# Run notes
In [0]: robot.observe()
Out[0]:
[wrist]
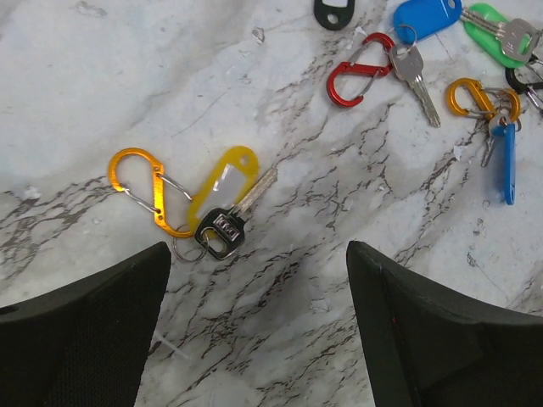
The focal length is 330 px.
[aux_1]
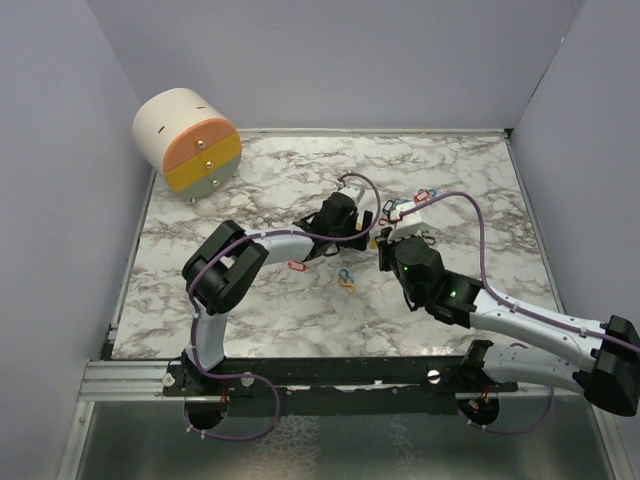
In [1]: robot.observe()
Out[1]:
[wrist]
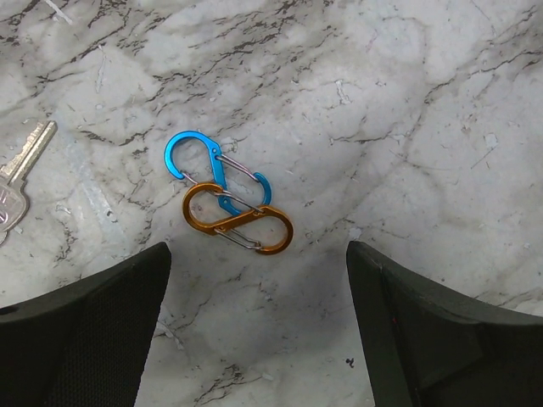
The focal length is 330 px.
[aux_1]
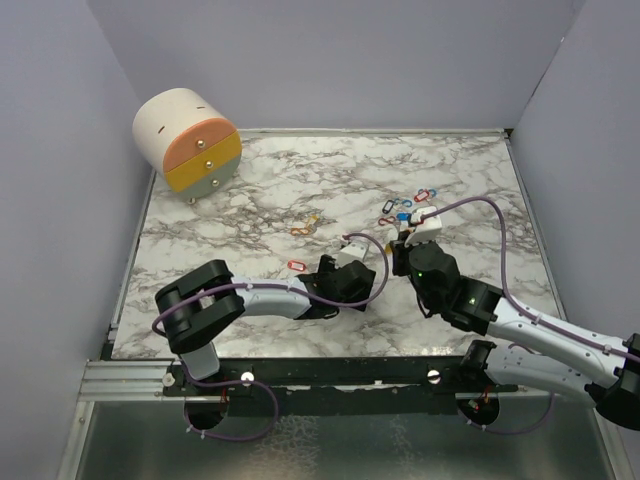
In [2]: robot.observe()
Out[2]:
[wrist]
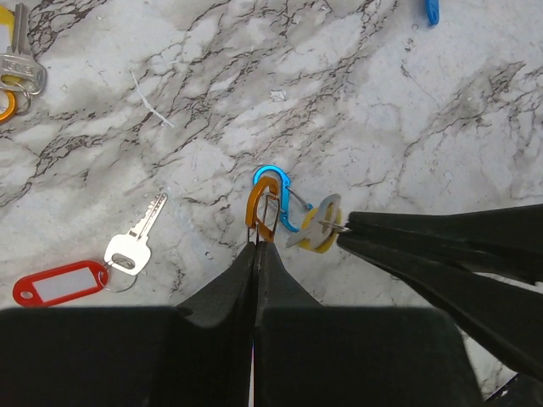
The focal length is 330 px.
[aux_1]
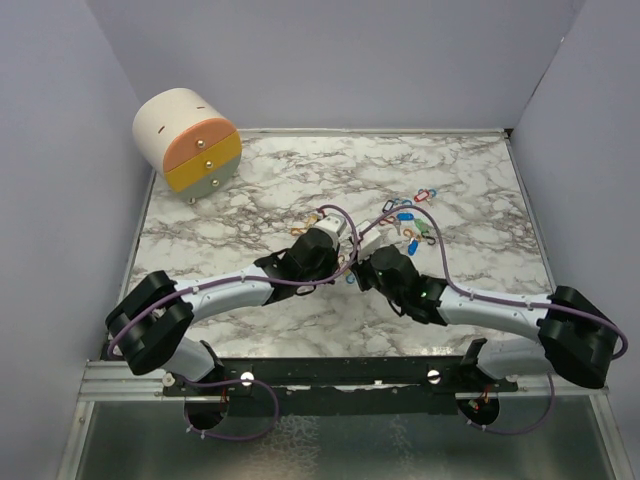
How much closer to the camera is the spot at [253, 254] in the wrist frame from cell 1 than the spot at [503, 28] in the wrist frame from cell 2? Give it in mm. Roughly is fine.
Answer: 107 mm
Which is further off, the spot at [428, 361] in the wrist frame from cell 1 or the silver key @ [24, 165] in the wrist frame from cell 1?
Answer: The silver key @ [24, 165] in the wrist frame from cell 1
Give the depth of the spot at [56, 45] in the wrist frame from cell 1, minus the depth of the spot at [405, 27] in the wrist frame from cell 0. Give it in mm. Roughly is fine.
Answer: -43 mm
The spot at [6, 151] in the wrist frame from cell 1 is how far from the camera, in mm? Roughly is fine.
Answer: 142 mm
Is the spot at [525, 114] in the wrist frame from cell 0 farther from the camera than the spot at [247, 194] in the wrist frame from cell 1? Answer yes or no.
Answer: Yes
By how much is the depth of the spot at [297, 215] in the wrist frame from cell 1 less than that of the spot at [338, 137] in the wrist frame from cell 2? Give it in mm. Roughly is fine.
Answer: 74 mm
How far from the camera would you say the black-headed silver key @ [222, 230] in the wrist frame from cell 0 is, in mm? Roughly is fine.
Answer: 158 mm
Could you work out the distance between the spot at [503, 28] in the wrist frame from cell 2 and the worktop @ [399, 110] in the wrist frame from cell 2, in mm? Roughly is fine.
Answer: 120 mm
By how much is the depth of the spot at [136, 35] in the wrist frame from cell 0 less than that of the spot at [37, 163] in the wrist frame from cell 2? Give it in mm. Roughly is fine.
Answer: 35 mm
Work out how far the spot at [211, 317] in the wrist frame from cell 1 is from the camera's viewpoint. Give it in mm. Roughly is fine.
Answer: 157 mm
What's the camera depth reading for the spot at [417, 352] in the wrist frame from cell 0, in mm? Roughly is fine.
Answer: 79 mm
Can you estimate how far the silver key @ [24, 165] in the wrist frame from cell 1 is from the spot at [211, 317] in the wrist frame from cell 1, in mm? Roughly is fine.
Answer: 106 mm
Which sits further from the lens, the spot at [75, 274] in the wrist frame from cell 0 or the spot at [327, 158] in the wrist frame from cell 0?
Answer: The spot at [327, 158] in the wrist frame from cell 0
